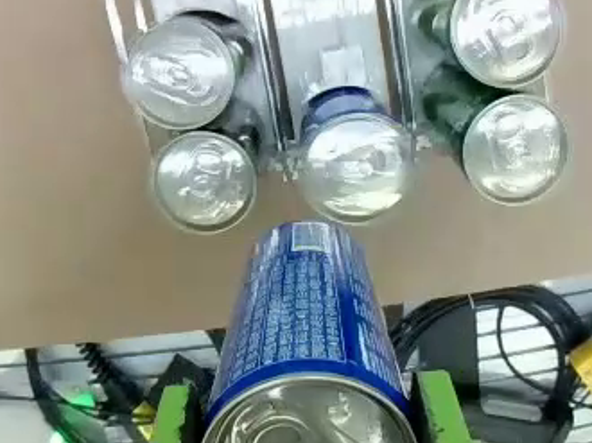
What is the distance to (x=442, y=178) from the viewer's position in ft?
1.432

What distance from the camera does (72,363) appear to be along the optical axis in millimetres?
661

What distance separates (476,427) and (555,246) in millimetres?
257

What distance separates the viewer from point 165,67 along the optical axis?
289 millimetres

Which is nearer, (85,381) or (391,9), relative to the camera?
(391,9)

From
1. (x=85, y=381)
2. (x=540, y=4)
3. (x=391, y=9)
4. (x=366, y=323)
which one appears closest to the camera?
(x=366, y=323)

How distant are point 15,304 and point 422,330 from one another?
1.241ft

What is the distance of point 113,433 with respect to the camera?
671 mm

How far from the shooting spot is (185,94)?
0.965ft

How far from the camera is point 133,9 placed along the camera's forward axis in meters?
0.399

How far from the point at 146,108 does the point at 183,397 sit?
188 mm

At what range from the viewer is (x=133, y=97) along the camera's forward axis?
0.968 feet

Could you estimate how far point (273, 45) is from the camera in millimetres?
398

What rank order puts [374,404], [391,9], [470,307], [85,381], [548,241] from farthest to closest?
[85,381] → [470,307] → [548,241] → [391,9] → [374,404]

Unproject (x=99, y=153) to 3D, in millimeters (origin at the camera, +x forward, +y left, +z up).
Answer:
(436, 136, 48)

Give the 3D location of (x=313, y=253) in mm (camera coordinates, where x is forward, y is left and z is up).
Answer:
(200, -5, -10)

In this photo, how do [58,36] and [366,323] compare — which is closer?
[366,323]

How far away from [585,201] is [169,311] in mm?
318

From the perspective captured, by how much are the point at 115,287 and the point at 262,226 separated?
123mm

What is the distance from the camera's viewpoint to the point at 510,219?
1.464 ft

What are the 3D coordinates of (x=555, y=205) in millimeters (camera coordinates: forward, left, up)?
(441, -186, 12)

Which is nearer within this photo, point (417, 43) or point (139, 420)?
point (417, 43)

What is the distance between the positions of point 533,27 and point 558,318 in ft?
1.450
